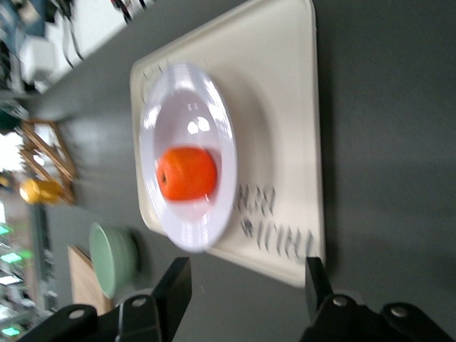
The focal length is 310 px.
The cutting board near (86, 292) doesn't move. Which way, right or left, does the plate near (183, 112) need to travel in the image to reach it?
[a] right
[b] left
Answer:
[b] left
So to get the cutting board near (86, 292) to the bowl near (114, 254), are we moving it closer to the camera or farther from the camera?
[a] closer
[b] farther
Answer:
[a] closer
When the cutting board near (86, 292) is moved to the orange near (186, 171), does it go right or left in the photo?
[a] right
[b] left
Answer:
[a] right
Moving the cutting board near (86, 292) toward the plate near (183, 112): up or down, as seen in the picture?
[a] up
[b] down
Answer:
[a] up
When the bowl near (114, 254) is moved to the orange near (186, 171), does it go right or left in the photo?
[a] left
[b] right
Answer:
[b] right
